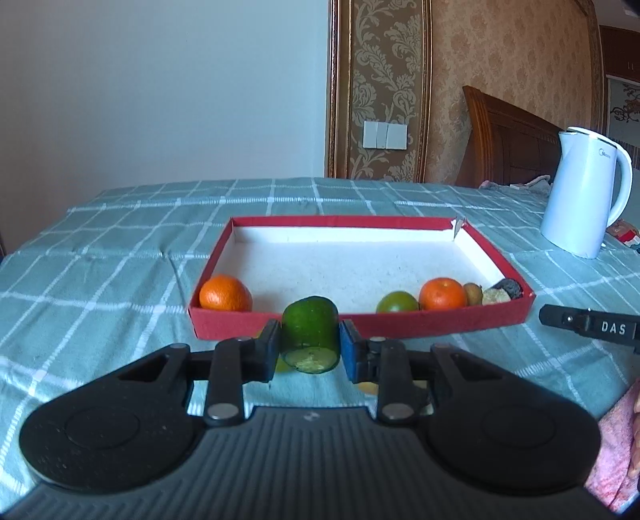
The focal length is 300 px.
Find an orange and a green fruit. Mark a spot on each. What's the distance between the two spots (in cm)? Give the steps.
Orange: pixel (221, 293), depth ≈ 21.6 cm
Green fruit: pixel (399, 300), depth ≈ 22.9 cm
Offset across the image ≈ 13.8 cm
Depth offset = 22.9 - 21.6 = 1.3 cm
Total distance = √(offset across the image² + depth offset²) = √(13.8² + 1.3²) = 13.9 cm
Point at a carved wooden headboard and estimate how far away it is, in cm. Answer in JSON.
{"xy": [512, 145], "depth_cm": 108.3}
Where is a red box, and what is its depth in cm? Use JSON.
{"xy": [330, 251], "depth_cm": 35.9}
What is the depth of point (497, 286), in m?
0.24
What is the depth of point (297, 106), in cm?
82.4
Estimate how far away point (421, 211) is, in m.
0.52
